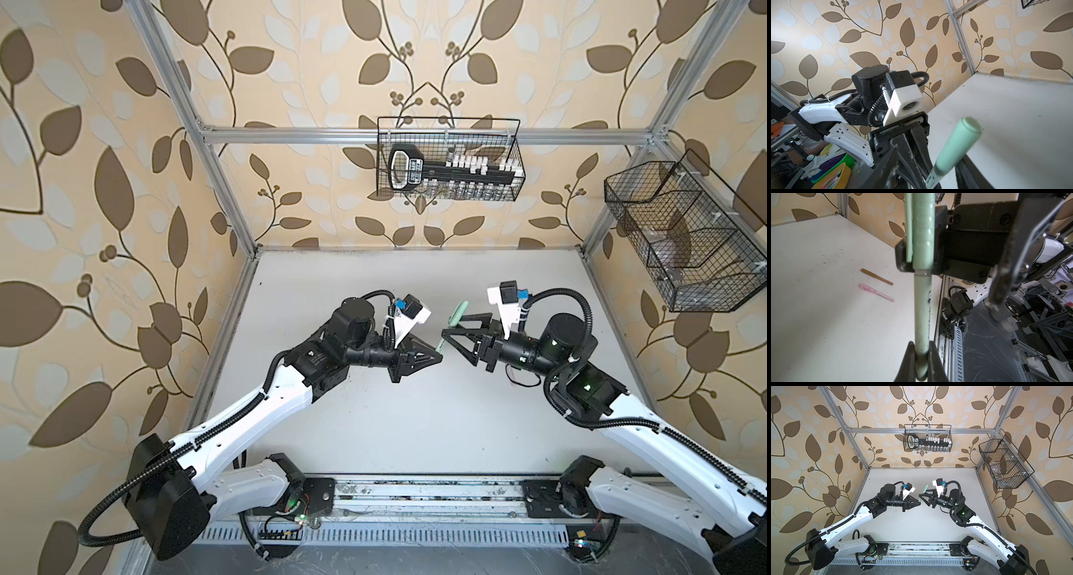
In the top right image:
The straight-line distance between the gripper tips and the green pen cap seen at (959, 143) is 47 millimetres.
